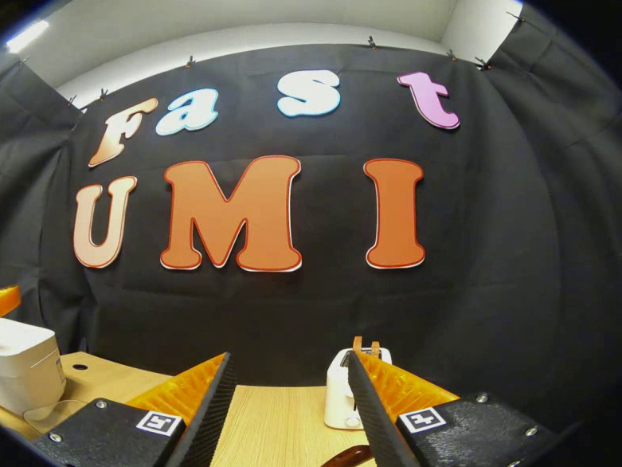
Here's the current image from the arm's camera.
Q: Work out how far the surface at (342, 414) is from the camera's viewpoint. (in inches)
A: It's roughly 17.0 inches from the lens.
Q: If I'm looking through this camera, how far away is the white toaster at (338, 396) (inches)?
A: I'd say 17.4 inches.
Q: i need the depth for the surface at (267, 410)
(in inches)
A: I'd estimate 21.0 inches.
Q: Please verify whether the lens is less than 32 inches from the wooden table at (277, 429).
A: yes
